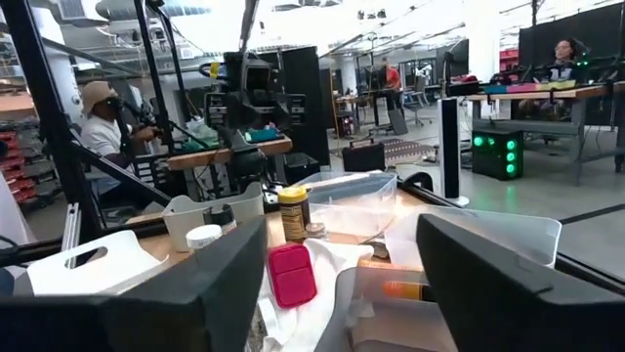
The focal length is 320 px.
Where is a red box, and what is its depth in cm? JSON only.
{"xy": [291, 275], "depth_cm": 35.9}
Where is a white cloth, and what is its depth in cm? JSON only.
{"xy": [296, 324], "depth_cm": 33.5}
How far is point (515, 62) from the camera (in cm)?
394.7
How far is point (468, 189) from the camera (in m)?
3.38
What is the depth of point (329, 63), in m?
5.16
